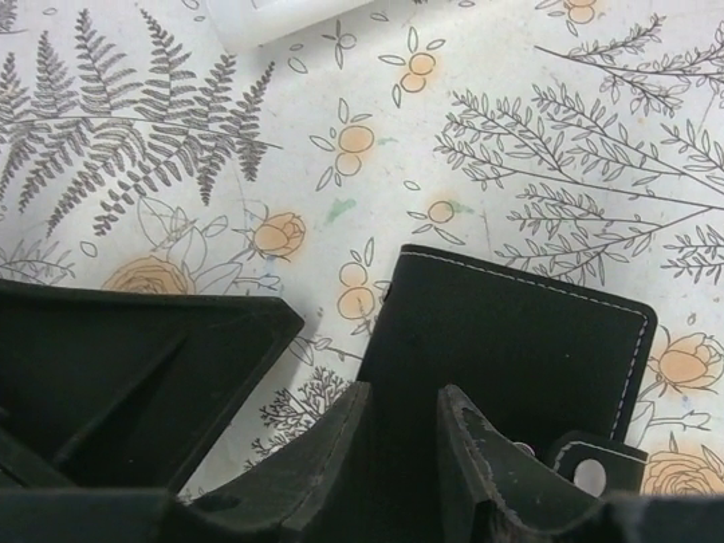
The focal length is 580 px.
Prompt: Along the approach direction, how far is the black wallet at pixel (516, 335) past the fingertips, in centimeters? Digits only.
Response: 2.5

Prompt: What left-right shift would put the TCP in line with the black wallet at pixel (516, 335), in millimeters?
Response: 33 right

